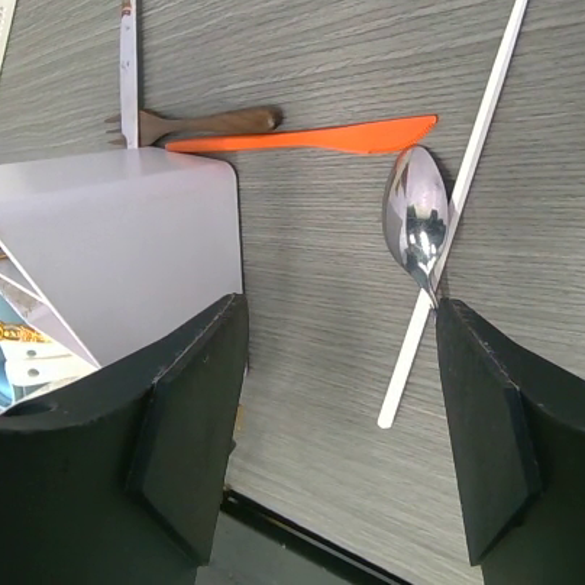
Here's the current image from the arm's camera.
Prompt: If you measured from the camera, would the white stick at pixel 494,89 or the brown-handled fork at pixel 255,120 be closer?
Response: The closer one is the white stick.

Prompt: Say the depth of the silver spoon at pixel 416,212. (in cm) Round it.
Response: Estimated at 24 cm.

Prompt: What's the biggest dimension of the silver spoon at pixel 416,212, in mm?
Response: About 57 mm, I think.

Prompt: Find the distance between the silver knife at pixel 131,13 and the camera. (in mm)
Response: Maybe 343 mm.

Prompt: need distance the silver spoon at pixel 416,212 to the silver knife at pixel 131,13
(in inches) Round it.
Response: That's roughly 9 in.

